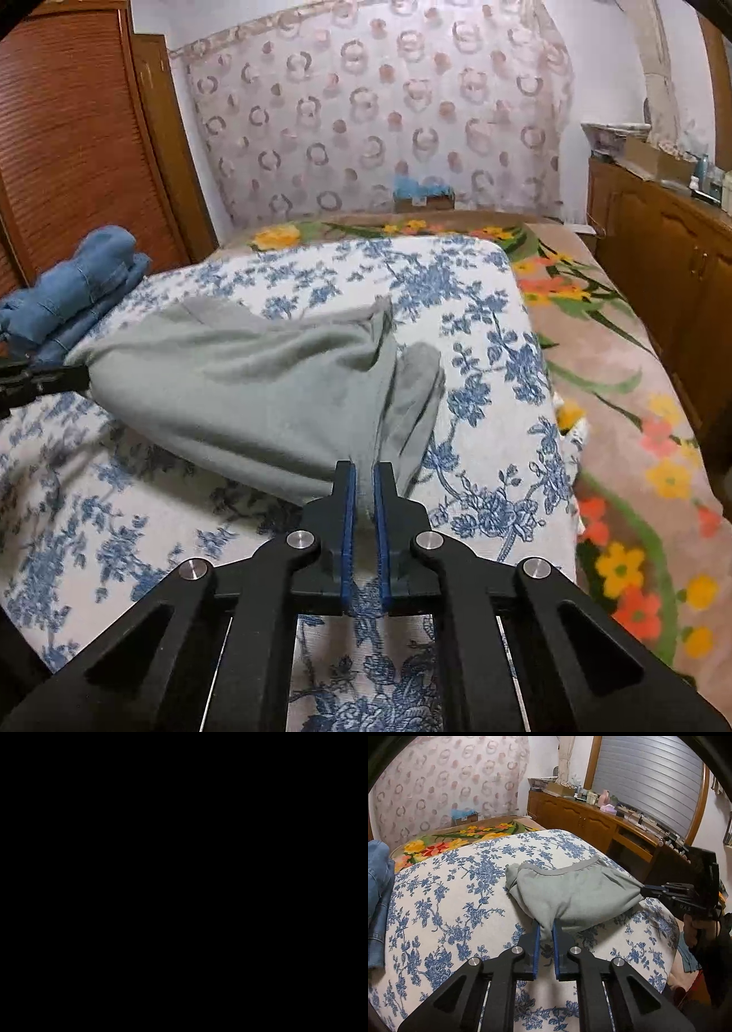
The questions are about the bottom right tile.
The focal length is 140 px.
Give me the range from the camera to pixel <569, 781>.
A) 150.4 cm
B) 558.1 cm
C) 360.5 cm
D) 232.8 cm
A
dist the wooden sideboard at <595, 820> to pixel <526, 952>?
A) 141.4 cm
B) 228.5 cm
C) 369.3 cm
A
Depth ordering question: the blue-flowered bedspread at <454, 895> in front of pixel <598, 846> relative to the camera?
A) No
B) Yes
B
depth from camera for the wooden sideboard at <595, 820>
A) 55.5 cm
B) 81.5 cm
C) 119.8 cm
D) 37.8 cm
C
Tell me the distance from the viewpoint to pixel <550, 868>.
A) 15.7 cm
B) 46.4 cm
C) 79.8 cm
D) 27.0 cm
D
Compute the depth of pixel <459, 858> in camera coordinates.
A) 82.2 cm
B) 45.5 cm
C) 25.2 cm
C
